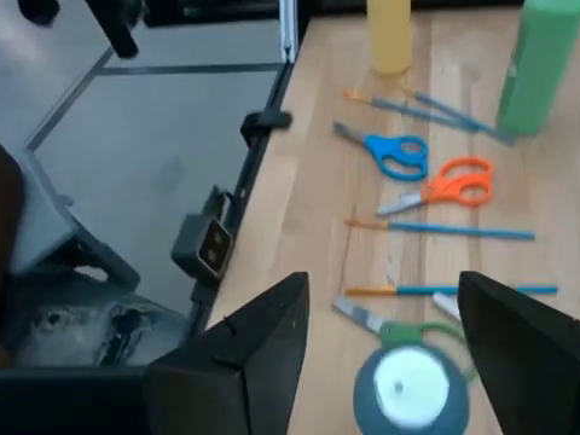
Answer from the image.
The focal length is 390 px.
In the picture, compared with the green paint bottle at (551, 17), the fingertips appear lower.
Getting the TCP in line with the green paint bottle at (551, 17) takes 6 in to the right and 4 in up.
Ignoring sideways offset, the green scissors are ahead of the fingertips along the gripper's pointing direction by 6 in.
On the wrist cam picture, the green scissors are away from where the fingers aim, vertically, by 5 in down.
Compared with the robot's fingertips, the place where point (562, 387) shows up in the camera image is lower.
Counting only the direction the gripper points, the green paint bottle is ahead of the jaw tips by 10 in.
